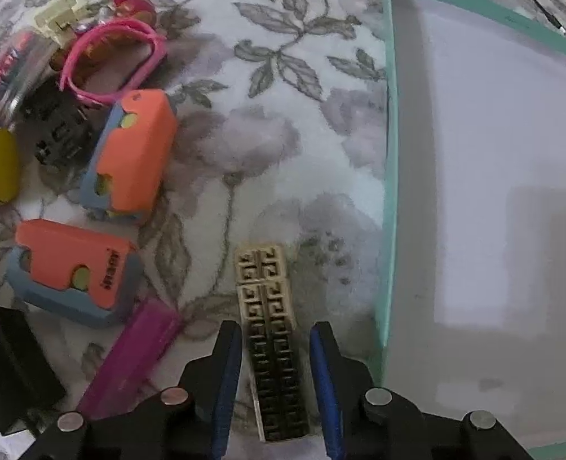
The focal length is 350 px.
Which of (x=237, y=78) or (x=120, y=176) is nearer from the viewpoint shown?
(x=120, y=176)

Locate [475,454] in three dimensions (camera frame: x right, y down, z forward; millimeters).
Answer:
(42, 48, 55)

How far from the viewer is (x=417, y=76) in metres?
0.190

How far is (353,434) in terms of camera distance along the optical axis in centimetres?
6.9

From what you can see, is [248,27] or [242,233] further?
[248,27]

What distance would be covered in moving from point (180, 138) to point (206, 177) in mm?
30

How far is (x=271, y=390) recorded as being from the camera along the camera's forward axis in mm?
120

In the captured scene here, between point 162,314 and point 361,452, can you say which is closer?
point 361,452

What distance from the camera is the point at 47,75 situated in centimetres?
17.1

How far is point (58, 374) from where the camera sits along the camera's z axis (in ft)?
0.437

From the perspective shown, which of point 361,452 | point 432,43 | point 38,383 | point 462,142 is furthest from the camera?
point 432,43

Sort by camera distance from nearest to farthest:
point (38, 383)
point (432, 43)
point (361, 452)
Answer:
1. point (361, 452)
2. point (38, 383)
3. point (432, 43)

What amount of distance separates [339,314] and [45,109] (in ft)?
0.633

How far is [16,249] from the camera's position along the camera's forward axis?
13.6 cm

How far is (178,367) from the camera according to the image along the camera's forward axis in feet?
0.451

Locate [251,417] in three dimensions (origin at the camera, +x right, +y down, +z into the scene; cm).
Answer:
(-1.3, 7.9, 13.1)

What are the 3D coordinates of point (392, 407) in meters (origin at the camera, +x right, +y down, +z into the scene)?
(0.027, 0.042, 0.072)

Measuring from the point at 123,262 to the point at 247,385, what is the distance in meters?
0.073

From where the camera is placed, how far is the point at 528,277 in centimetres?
14.8

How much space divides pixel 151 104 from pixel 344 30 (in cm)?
13.9

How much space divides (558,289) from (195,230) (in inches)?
7.74

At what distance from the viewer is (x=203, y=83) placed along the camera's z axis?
7.46 inches

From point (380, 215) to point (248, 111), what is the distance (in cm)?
8.9
